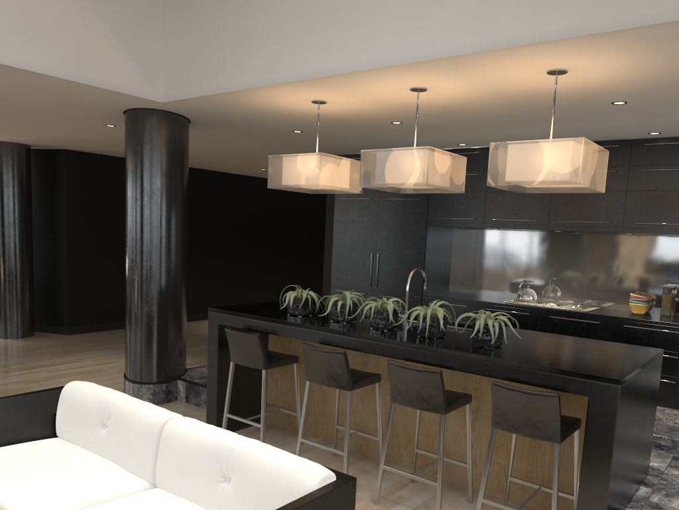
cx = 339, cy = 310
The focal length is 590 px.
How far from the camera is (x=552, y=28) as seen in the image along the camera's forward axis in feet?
9.75

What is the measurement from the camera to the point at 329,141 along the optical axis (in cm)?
660

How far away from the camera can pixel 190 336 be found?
362 inches

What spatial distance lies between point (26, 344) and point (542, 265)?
6.86 m

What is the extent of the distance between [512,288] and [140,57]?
186 inches

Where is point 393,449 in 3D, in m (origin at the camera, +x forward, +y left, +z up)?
(4.45, -0.41, -1.05)

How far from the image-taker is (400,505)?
377 centimetres

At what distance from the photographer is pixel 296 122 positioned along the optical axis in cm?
556

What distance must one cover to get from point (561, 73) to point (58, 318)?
7.88 m

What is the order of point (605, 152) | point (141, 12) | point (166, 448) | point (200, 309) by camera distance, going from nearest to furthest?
point (166, 448), point (605, 152), point (141, 12), point (200, 309)

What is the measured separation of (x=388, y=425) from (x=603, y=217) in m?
3.50

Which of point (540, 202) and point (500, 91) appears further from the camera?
point (540, 202)

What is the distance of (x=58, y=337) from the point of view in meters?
8.65

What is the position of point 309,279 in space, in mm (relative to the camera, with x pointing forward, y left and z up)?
(13120, 676, 700)

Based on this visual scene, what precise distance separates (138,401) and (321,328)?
1.40 meters

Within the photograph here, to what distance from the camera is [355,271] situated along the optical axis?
7.67 metres

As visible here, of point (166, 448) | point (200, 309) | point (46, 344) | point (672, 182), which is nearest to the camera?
point (166, 448)

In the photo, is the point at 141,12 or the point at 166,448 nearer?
the point at 166,448

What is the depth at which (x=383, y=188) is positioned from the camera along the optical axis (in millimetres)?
4350

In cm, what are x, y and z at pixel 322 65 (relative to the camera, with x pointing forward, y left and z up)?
(388, 11, 163)

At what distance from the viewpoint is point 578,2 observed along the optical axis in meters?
2.89

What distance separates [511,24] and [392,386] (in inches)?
83.9

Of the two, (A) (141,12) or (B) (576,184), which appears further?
(A) (141,12)
